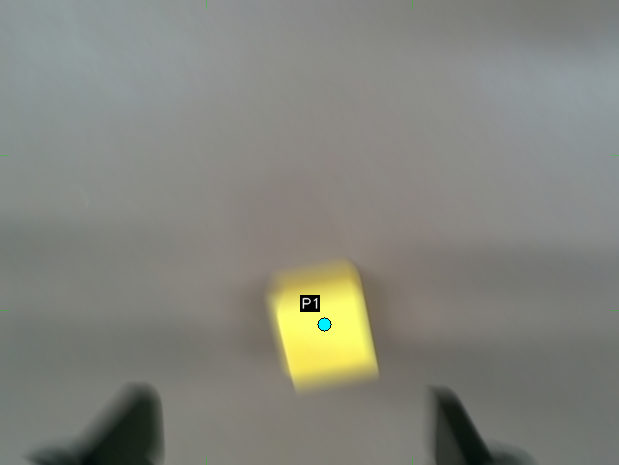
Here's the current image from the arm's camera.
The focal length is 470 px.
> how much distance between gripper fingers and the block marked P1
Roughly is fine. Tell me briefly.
Distance is 97mm.
